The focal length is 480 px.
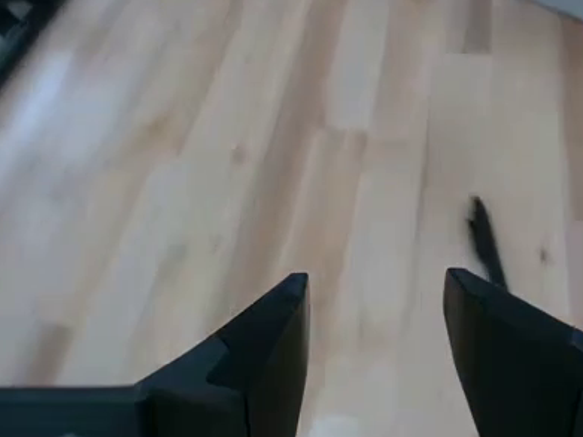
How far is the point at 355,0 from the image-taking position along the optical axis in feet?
1.504

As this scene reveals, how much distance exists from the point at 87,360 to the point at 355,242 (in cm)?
19.6

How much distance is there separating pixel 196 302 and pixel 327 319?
0.093m

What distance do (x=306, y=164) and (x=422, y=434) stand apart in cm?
20.3

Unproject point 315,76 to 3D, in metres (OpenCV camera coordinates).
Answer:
(0.021, -0.123, 0.418)

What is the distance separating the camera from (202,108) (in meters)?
0.436

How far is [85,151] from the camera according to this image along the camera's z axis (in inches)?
17.66

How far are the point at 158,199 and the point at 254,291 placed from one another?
12.3 centimetres

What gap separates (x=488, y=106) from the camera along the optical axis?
13.76 inches

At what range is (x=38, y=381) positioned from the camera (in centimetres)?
33.7

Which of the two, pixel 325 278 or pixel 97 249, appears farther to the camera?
pixel 97 249

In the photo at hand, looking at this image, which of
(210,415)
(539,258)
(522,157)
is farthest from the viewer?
(522,157)

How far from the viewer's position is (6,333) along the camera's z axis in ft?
1.200

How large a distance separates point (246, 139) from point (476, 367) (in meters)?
0.336

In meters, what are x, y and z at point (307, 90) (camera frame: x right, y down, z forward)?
(0.015, -0.110, 0.411)

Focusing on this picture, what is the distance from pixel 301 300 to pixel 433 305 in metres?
0.215

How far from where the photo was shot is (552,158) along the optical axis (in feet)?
1.024

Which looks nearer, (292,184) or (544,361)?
(544,361)

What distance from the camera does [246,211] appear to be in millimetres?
362

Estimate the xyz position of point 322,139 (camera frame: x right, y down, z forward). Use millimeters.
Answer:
(25, -62, 378)

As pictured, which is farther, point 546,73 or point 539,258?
point 546,73

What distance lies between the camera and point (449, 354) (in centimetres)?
26.8

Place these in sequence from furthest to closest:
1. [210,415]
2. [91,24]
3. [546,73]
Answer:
[91,24] > [546,73] > [210,415]
